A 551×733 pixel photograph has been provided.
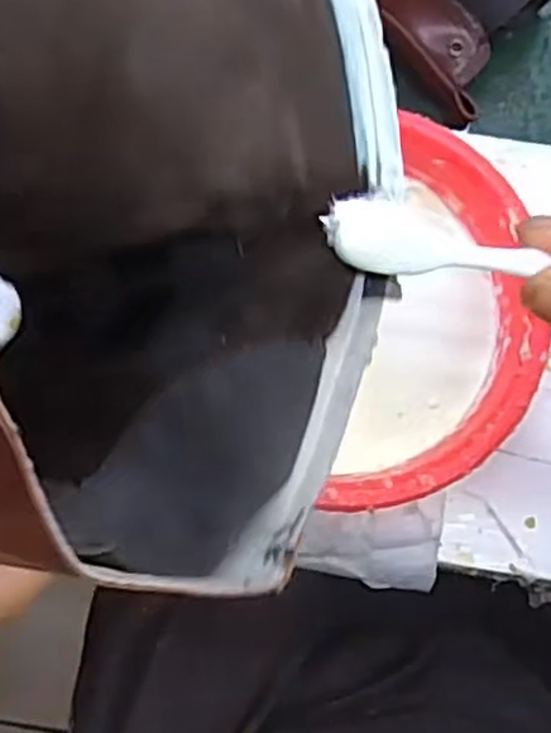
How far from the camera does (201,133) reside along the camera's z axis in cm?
21.3

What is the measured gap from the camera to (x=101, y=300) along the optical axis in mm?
276

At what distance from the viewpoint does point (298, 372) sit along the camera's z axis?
225 millimetres

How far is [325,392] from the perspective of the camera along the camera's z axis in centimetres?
22.2

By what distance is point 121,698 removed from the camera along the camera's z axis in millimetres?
488

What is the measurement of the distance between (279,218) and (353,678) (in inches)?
13.29

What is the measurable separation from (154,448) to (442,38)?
36.0cm

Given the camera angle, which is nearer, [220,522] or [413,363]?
[220,522]

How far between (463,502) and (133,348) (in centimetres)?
25.2

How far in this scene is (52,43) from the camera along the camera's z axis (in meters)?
0.185

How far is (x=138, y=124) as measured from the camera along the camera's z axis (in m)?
0.206

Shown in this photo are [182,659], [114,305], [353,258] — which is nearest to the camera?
[353,258]

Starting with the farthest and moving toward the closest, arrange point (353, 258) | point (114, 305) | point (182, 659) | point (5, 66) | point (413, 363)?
1. point (182, 659)
2. point (413, 363)
3. point (114, 305)
4. point (353, 258)
5. point (5, 66)

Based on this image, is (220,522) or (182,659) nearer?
(220,522)

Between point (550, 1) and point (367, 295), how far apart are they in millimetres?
410

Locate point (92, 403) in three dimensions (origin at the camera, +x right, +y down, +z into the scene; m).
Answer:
(-0.055, 0.011, 0.255)

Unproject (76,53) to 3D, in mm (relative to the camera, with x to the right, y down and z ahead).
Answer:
(-45, -71, 189)

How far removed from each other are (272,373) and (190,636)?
309mm

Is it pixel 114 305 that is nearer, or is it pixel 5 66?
pixel 5 66

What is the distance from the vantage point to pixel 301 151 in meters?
0.221

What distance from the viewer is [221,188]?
8.83 inches

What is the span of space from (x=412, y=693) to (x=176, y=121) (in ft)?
1.226

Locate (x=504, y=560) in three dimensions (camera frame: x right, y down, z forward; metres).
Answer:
(0.122, 0.102, 0.446)
